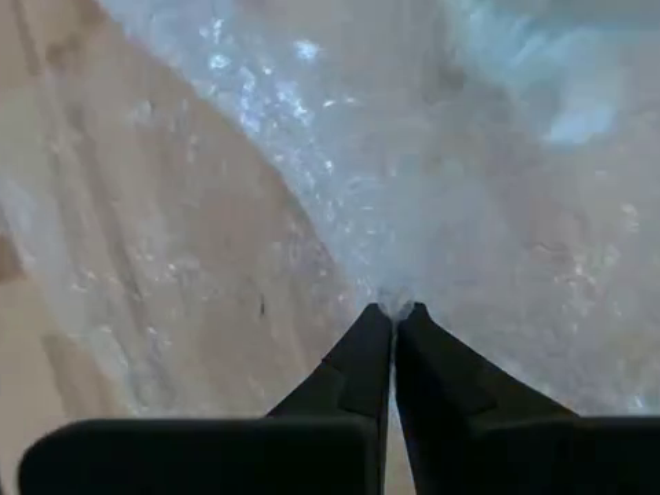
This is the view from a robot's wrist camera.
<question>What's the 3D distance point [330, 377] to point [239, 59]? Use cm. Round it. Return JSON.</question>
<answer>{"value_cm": 21}</answer>
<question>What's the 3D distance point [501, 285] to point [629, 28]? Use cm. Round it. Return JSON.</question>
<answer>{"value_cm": 14}</answer>
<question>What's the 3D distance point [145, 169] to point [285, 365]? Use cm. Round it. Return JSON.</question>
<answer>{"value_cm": 13}</answer>
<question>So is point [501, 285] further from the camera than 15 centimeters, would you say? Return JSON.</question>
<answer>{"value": true}</answer>
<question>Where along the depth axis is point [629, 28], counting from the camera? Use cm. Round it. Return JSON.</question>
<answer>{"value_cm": 21}</answer>
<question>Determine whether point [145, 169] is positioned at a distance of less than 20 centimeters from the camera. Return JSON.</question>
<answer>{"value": false}</answer>
